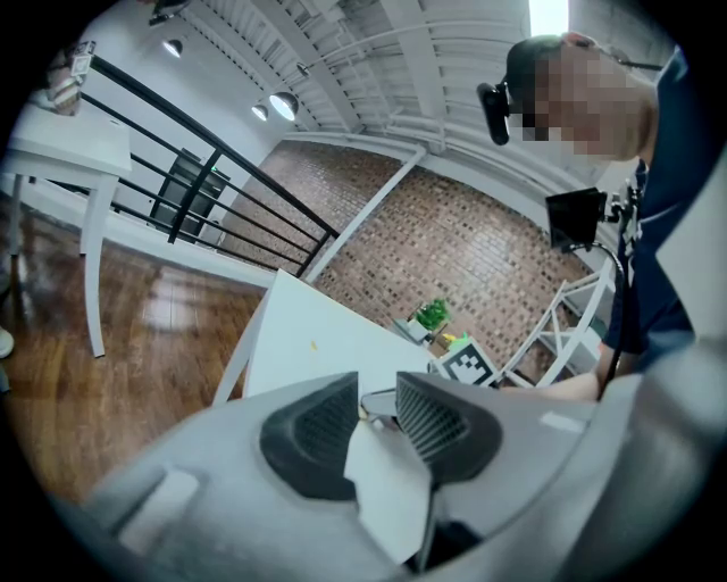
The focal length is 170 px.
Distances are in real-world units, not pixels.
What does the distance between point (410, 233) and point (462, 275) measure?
0.705 m

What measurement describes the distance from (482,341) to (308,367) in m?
1.557

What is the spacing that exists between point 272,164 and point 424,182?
4543 mm

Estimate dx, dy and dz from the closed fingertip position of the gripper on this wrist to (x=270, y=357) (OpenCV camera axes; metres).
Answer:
(-0.143, 0.044, 0.096)

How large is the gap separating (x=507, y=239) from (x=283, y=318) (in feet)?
6.311

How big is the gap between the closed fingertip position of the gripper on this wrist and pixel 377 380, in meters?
0.282

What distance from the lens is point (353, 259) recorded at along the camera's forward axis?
199.2 centimetres

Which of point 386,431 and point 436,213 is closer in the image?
point 386,431

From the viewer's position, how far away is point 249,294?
1537 millimetres

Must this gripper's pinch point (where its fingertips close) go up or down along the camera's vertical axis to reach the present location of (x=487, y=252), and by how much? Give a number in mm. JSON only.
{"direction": "up", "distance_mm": 371}

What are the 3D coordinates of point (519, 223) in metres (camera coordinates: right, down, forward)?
(1.514, -0.634, 1.342)

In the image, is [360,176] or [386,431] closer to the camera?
[386,431]

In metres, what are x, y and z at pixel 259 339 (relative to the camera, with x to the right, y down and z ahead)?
(-0.158, 0.076, 0.215)

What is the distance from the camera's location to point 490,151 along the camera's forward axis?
4.074 feet

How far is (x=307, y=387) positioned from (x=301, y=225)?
9.480ft

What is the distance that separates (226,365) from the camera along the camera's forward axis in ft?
2.574

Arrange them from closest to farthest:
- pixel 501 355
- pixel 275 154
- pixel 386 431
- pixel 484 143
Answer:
pixel 386 431
pixel 501 355
pixel 484 143
pixel 275 154

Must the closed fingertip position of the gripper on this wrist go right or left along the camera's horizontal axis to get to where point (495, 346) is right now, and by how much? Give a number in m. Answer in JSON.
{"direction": "right", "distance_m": 1.087}

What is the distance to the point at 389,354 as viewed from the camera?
0.523 meters

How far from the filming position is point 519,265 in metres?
1.291

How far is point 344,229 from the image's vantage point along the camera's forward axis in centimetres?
217.0

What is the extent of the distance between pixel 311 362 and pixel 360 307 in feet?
5.154

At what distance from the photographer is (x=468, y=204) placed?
1595mm

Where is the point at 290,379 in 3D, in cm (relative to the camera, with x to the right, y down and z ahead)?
(-10.5, 12.4, 19.9)

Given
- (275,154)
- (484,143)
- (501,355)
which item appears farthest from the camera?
(275,154)

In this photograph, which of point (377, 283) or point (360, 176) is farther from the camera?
point (360, 176)

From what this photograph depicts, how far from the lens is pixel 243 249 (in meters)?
3.211
